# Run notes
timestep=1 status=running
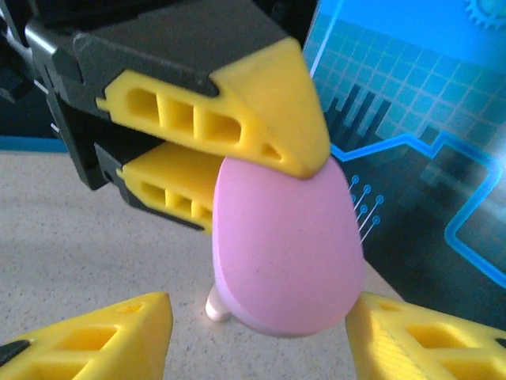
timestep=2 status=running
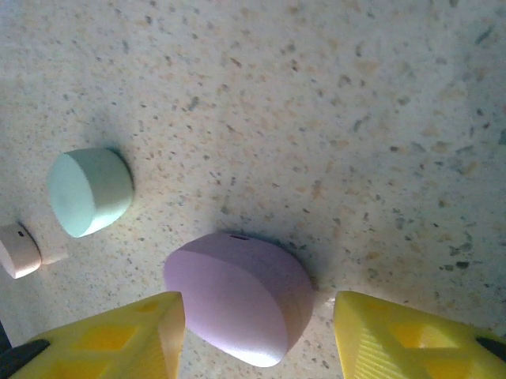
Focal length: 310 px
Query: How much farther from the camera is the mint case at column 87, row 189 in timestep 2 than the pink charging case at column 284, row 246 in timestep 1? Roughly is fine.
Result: 7 centimeters.
